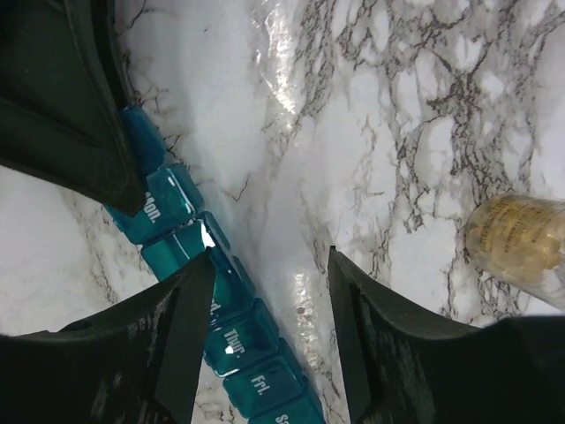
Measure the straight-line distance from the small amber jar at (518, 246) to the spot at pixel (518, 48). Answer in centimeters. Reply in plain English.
Around 11.4 cm.
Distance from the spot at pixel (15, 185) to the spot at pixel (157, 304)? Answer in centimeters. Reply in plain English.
approx 16.1 cm
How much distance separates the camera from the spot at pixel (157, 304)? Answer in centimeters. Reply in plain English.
Roughly 8.8 cm.
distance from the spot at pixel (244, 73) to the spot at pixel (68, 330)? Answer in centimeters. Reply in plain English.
I'd say 15.5 cm.
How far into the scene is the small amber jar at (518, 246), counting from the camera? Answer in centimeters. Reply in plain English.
16.4 cm from the camera.
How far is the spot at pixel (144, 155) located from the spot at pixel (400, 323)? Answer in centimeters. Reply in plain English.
Approximately 13.6 cm.
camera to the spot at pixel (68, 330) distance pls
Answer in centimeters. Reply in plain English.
7.3 cm.
